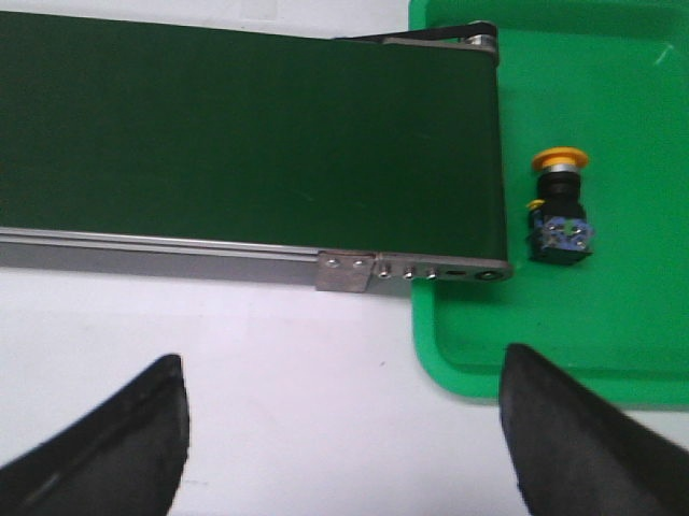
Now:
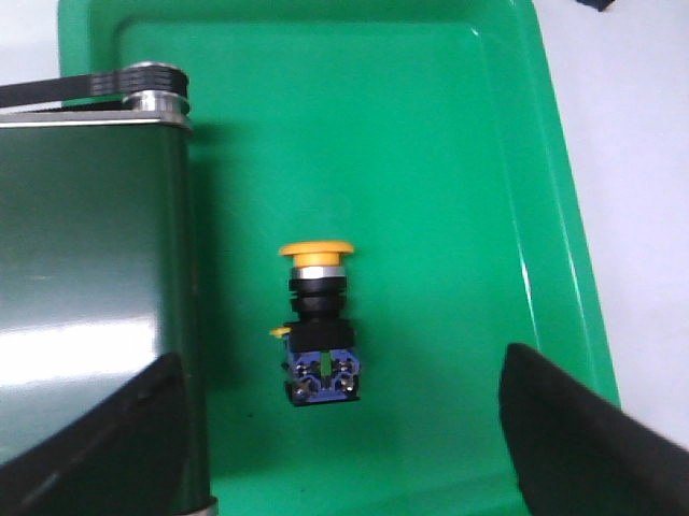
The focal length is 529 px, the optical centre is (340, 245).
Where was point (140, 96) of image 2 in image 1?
[473, 38]
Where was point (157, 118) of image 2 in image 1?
[483, 48]
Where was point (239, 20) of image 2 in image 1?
[506, 26]
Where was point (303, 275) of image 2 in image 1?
[553, 170]
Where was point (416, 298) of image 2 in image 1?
[627, 214]
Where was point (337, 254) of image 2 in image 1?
[576, 161]
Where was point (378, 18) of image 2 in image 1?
[601, 31]
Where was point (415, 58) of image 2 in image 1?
[626, 60]
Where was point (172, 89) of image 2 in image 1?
[491, 35]
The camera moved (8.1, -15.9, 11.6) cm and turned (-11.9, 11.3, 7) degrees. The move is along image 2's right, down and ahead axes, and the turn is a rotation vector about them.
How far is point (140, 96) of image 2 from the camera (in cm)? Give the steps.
Same point in image 1: (473, 38)
Lens distortion: small
Without the rotation = (473, 38) rotated by (11.9, -11.3, -7) degrees = (339, -104)
Shift in y = -104 - 96 = -200 px
Pixels from centre = -104 - 245 = -349 px
Depth = (focal length · move down - pixels from centre · move ahead) / shift = (529 · (-15.9) - (-349) · 11.6) / (-200) = (-8411.1 - (-4048.4)) / (-200) = -4362.7 / (-200) = 21.8 cm
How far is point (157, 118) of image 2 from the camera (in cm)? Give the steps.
Same point in image 1: (483, 48)
Lens distortion: small
Without the rotation = (483, 48) rotated by (11.9, -11.3, -7) degrees = (351, -93)
Shift in y = -93 - 118 = -211 px
Pixels from centre = -93 - 245 = -338 px
Depth = (focal length · move down - pixels from centre · move ahead) / shift = (529 · (-15.9) - (-338) · 11.6) / (-211) = (-8411.1 - (-3920.8)) / (-211) = -4490.3 / (-211) = 21.3 cm
